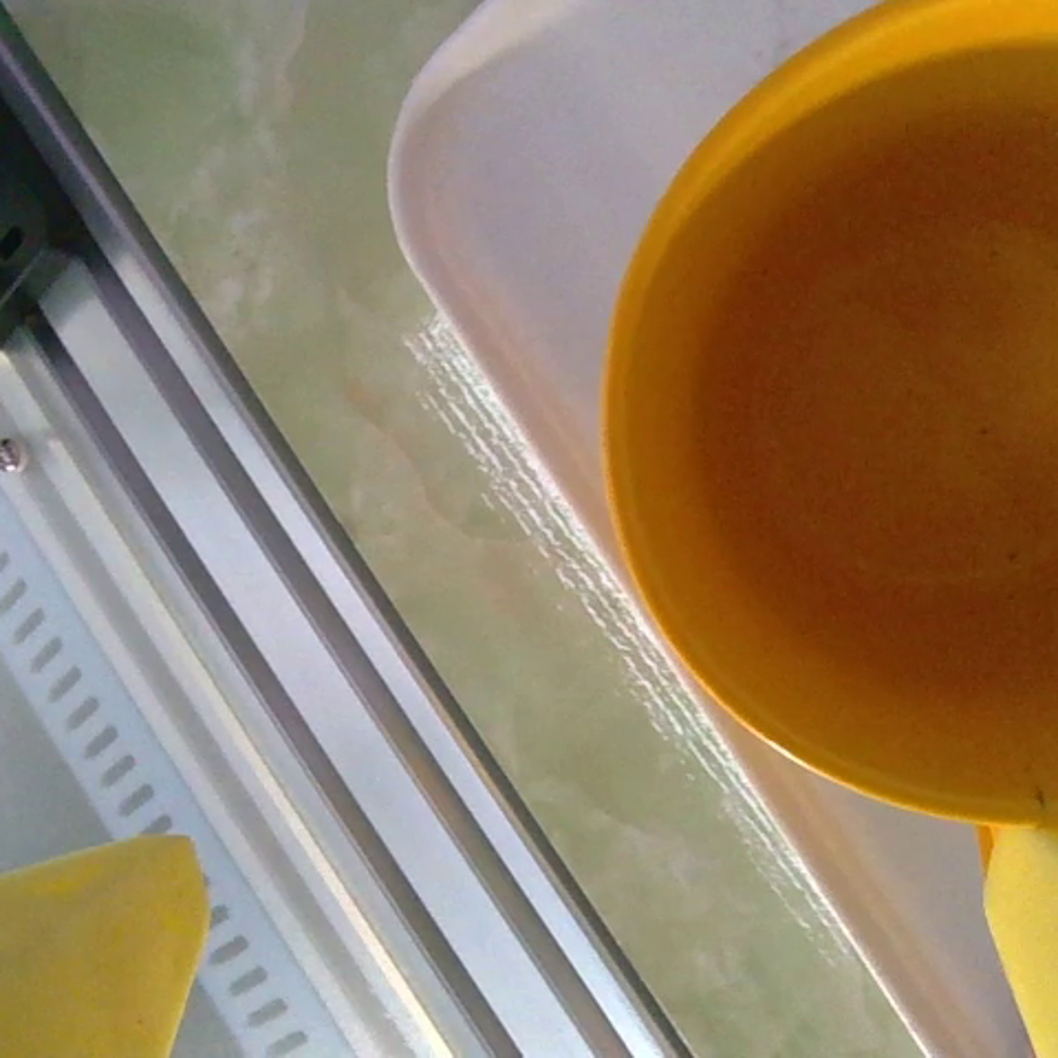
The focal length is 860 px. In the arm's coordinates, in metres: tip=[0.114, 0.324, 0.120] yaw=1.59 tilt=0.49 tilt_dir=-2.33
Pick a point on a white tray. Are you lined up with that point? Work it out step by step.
White tray: pixel (556, 115)
Where the gripper would land: (763, 646)
Gap right in the image ≈ -0.043 m
Gap up in the image ≈ 0.119 m
Image right, in the arm's axes = (cos(yaw), sin(yaw)) = (cos(1.59), sin(1.59)) = (-0.019, 1.000)
Image up, in the arm's axes = (-sin(yaw), cos(yaw)) = (-1.000, -0.019)
Move = gap right × image right + gap up × image up = -0.043 × (-0.019, 1.000) + 0.119 × (-1.000, -0.019) = (-0.118, -0.045) m
New position = tip + move = (0.114, 0.324) + (-0.118, -0.045) = (-0.004, 0.279) m
Distance to move = √((-0.118)² + (-0.045)²) = 0.126 m
Lined up (within 0.02 m)? 0.126 ≥ 0.02, so no
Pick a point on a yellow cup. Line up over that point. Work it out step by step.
Yellow cup: pixel (942, 408)
Where the gripper would land: (763, 646)
Gap right in the image ≈ 0.036 m
Gap up in the image ≈ 0.051 m
Image right, in the arm's axes = (cos(yaw), sin(yaw)) = (cos(1.59), sin(1.59)) = (-0.019, 1.000)
Image up, in the arm's axes = (-sin(yaw), cos(yaw)) = (-1.000, -0.019)
Move = gap right × image right + gap up × image up = 0.036 × (-0.019, 1.000) + 0.051 × (-1.000, -0.019) = (-0.052, 0.035) m
New position = tip + move = (0.114, 0.324) + (-0.052, 0.035) = (0.062, 0.359) m
Distance to move = √((-0.052)² + 0.035²) = 0.063 m
Lined up before moving (within 0.02 m)? 0.063 ≥ 0.02, so no
